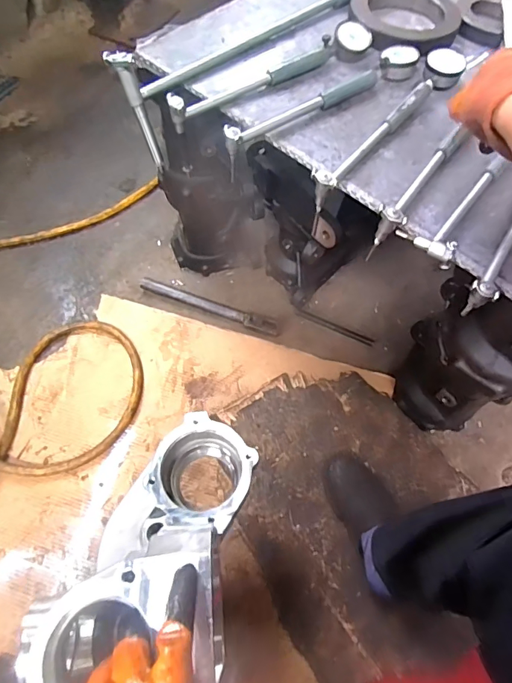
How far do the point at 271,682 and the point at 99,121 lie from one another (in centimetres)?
139.2

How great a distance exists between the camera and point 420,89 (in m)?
0.60

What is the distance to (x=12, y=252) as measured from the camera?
3.401 feet

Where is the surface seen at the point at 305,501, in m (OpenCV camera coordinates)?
(0.092, 0.300, 0.807)

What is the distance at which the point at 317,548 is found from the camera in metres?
0.77

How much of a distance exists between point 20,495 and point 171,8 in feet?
5.70

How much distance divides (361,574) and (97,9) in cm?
195.1

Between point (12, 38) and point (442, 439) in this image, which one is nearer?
point (442, 439)

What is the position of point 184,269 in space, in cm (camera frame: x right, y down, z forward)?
(-17.3, -17.3, 103.4)

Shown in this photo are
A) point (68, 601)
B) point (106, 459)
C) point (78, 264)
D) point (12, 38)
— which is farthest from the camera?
point (12, 38)

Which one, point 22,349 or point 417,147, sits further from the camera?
point 22,349

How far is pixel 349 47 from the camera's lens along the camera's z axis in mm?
651

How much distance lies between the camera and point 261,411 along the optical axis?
0.88 meters

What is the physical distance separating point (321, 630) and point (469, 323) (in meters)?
0.56

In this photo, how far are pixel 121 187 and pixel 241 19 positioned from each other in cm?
58.5

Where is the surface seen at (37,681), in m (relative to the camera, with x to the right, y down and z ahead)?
(-0.156, 0.243, 0.308)

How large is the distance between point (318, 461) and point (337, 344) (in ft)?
0.86

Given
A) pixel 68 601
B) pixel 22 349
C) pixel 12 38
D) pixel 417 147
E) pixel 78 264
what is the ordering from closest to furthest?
pixel 68 601, pixel 417 147, pixel 22 349, pixel 78 264, pixel 12 38

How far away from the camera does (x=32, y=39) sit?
140.8 cm

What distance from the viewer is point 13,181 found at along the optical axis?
114.1 centimetres

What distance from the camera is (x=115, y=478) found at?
2.639ft

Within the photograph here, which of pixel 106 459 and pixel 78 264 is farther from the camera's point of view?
pixel 78 264

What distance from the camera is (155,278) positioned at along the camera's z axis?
100.7cm
